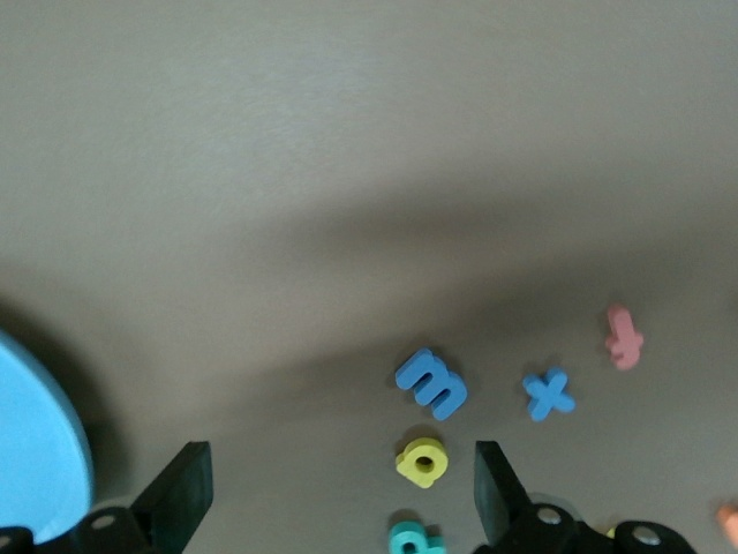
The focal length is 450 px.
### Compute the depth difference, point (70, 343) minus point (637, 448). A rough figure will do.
-3 cm.

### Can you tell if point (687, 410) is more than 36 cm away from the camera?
No.

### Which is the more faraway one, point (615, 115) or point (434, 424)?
Point (434, 424).

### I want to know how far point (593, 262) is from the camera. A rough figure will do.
23 cm.

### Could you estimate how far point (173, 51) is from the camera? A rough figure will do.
19 cm.

